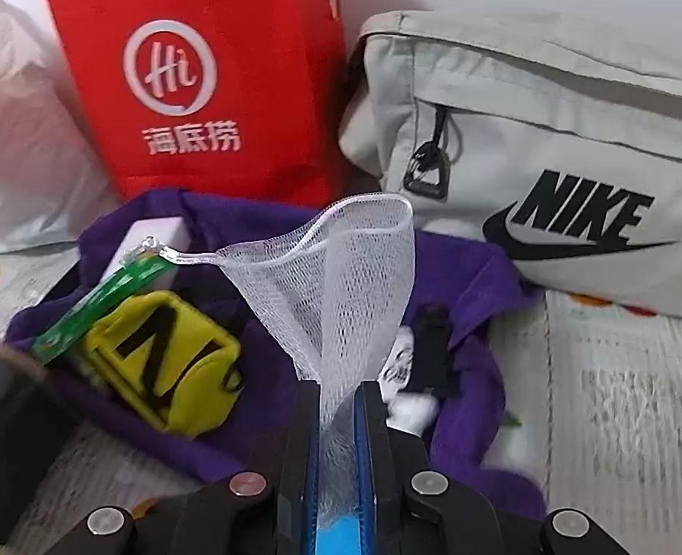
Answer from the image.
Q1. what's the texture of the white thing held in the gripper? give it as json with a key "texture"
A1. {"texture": "fine mesh netting"}

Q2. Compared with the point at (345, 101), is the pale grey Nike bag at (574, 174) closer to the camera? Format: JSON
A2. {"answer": true}

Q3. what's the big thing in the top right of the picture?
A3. it's a light grey nike bag with a zip pull on its front.

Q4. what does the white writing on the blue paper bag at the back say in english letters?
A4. the bag is actually red, and the english letters on it say "Hi".

